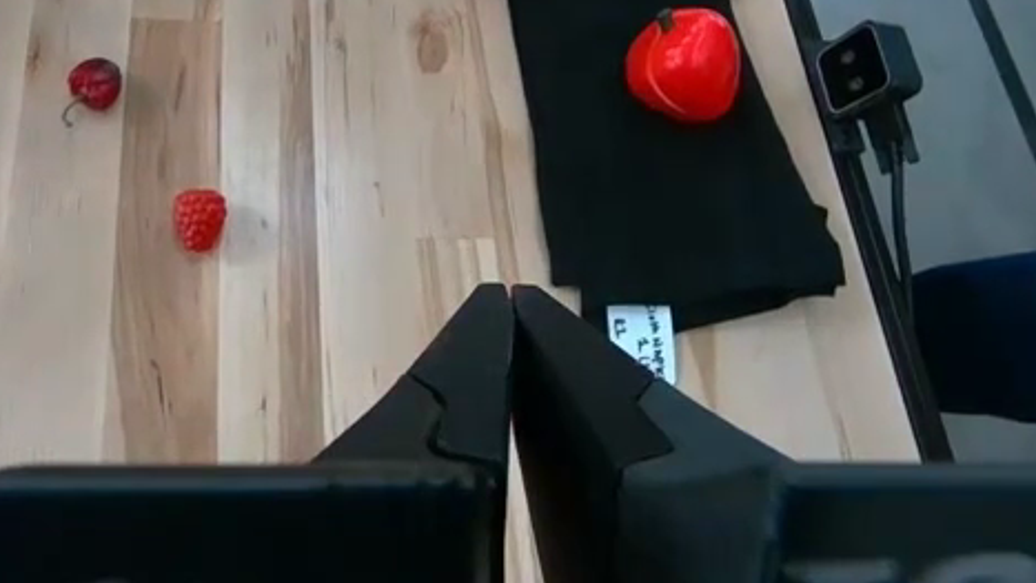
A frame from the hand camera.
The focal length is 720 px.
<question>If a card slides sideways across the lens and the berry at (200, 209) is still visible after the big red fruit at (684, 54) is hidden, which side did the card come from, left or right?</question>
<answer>right</answer>
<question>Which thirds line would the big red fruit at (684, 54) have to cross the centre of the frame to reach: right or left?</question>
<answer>left</answer>
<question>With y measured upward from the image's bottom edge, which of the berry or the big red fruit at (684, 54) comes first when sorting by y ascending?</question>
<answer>the berry</answer>
